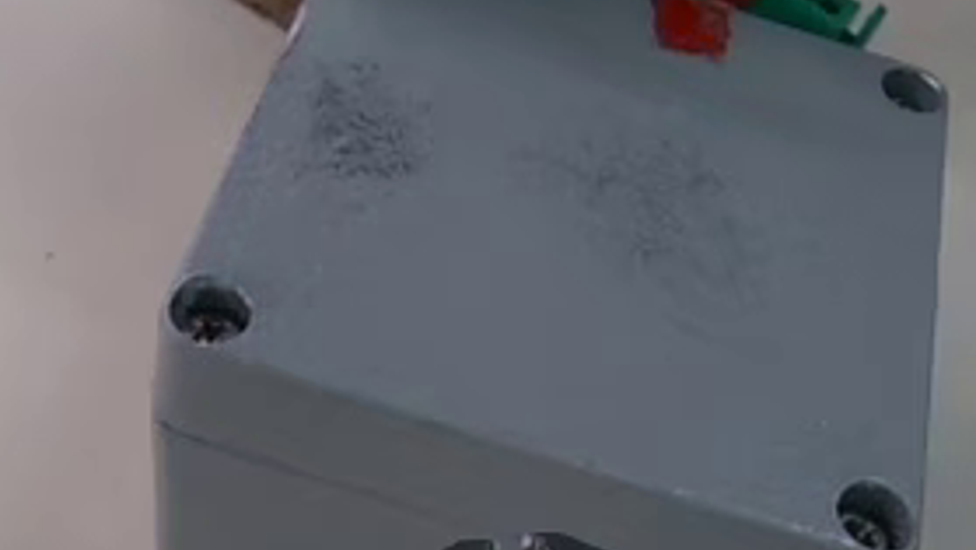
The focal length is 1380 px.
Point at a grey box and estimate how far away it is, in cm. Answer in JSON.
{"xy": [536, 267], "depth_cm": 13.1}
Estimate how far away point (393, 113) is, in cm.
13.9
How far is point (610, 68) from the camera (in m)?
0.146
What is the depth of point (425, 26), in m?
0.145
